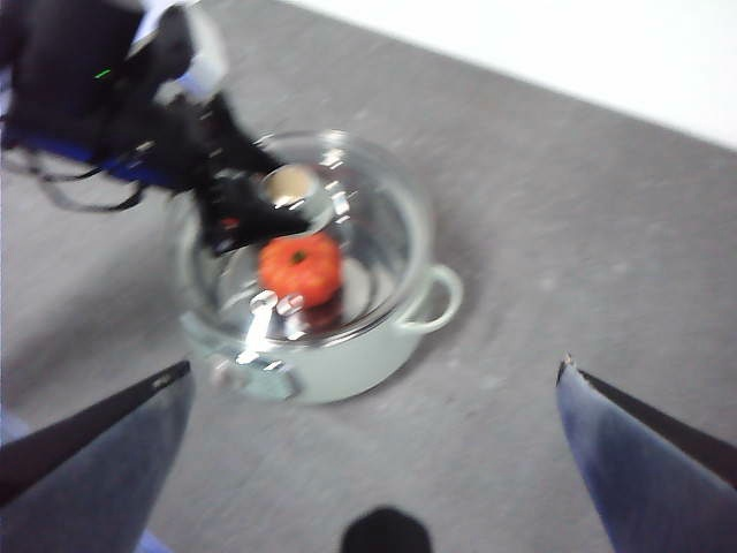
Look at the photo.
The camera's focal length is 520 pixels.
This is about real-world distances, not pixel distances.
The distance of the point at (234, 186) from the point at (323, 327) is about 18.0 cm.
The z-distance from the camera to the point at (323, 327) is 52.2 cm.
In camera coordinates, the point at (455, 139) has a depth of 72.8 cm.
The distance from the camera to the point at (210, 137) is 38.5 cm.
